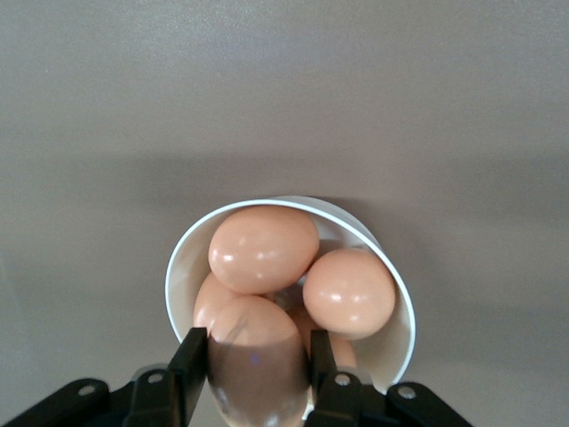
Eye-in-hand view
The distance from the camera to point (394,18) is 156 mm.
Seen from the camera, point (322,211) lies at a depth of 159 mm.
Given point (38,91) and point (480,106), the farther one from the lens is point (38,91).
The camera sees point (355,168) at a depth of 182 mm.
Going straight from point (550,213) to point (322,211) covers 107 mm.
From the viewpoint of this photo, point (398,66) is 162 mm away.
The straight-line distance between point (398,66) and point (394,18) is 20 mm.
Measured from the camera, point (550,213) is 165 mm away.
